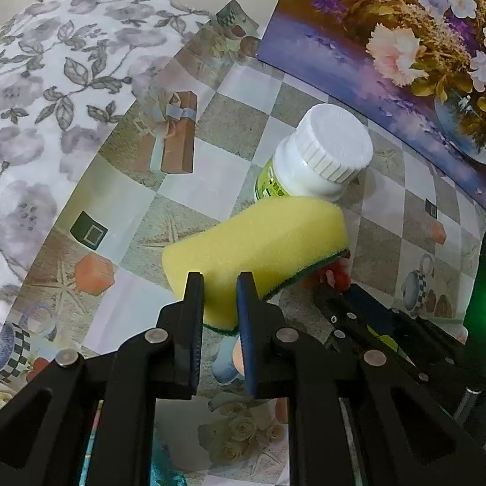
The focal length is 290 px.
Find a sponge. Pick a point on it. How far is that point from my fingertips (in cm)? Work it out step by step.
Where the fingertips would meet: pixel (215, 282), depth ≈ 13.1 cm
Sponge: pixel (286, 237), depth ≈ 14.3 cm
Ahead = object depth − fingertip depth = 14.3 − 13.1 = 1.2 cm
Right of the fingertips ≈ 3.6 cm
Down from the fingertips ≈ -1.9 cm
Total distance = √(ahead² + right² + down²) = √(1.2² + 3.6² + (-1.9)²) = 4.2 cm
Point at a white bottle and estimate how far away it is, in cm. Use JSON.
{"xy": [328, 150], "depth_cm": 15.3}
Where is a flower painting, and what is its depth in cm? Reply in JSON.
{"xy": [422, 6], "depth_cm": 19.6}
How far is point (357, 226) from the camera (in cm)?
26.0
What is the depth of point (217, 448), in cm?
16.1
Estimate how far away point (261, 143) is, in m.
0.274
